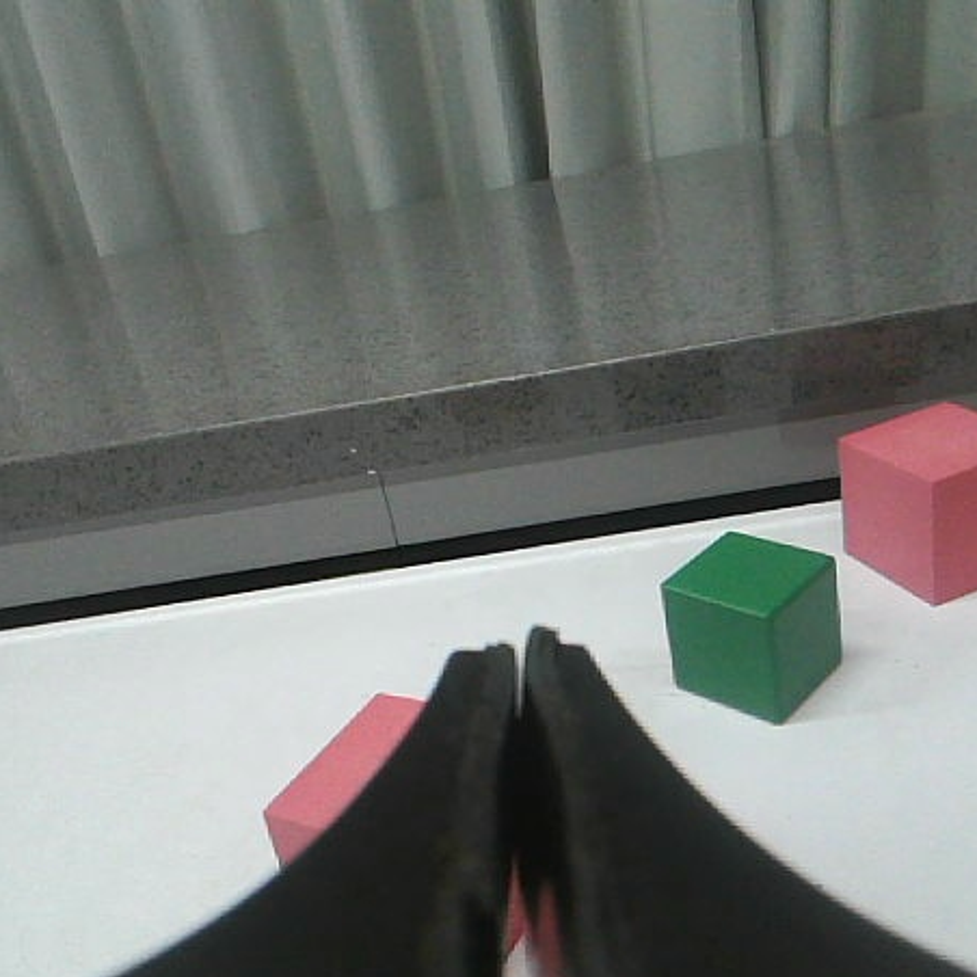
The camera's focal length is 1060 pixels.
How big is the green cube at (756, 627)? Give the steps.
True size: about 7.3 cm
Endpoints: (664, 604), (840, 648)
Apparent size = sqrt((840 - 664)^2 + (648 - 604)^2) = 181 px
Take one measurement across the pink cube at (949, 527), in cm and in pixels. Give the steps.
True size: about 9.0 cm
Endpoints: (941, 405), (955, 597)
Apparent size = sqrt((955 - 941)^2 + (597 - 405)^2) = 193 px
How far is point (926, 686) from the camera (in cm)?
40.7
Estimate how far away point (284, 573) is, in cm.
59.0
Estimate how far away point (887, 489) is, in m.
0.458
